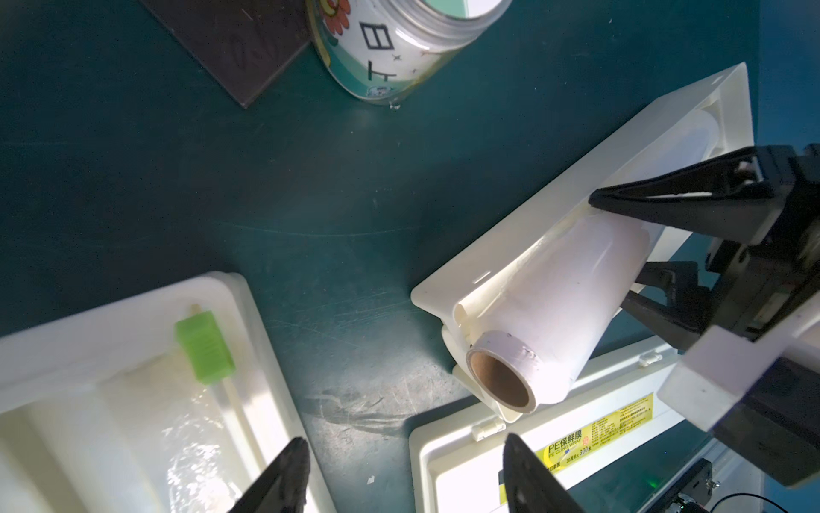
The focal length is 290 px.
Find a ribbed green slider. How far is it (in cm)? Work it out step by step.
Position in the image: (205, 346)
Endpoints: (189, 316), (219, 380)
Size in pixels = sqrt((219 - 189)^2 + (380 - 316)^2) = 71 px
Real size: about 2.3 cm
Distance = focal length * real size / size in pixels = 290 * 2.3 / 71 = 9.4 cm
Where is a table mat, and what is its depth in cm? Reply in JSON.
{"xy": [221, 200], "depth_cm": 16.2}
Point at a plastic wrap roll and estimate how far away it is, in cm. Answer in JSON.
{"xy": [555, 310], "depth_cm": 14.7}
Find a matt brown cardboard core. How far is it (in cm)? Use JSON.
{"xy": [500, 376], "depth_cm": 15.1}
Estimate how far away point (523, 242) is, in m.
0.18
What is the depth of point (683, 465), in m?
0.41
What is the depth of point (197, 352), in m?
0.10
